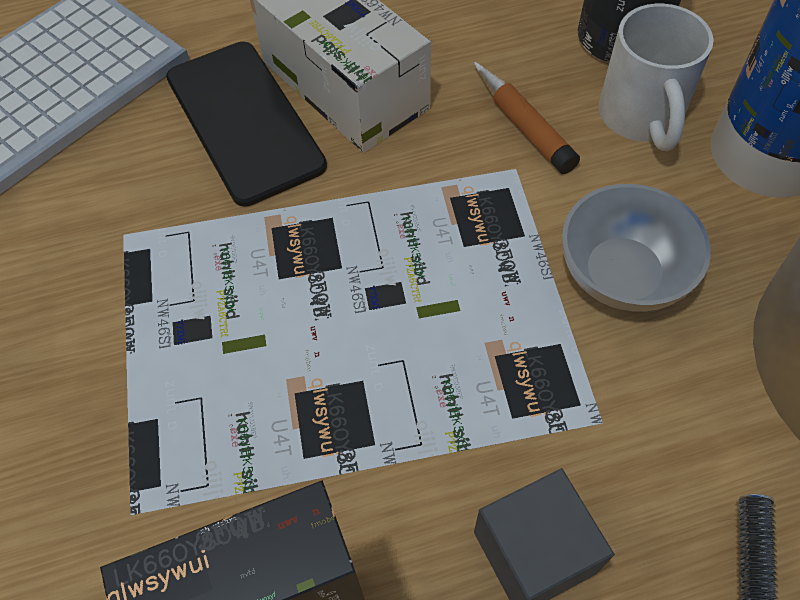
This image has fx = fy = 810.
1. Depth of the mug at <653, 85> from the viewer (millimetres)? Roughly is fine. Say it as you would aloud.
five hundred seventy-six millimetres
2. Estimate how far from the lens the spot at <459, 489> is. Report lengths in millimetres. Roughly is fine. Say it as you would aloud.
four hundred ninety-one millimetres
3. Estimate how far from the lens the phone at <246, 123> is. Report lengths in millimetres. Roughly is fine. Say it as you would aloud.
six hundred thirty-two millimetres
